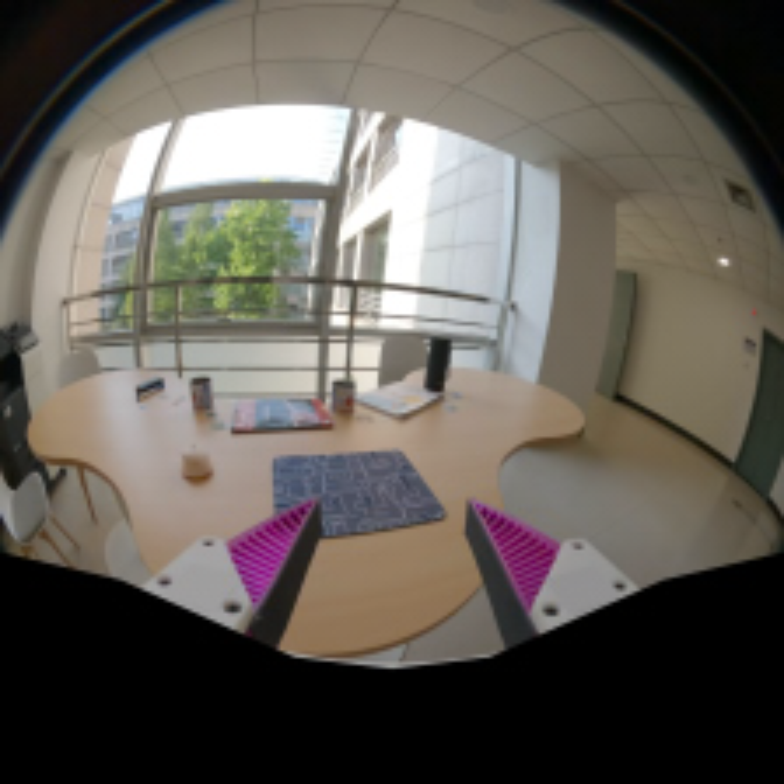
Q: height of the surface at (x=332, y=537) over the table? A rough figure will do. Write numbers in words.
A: zero centimetres
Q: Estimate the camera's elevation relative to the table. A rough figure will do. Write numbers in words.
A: thirty-eight centimetres
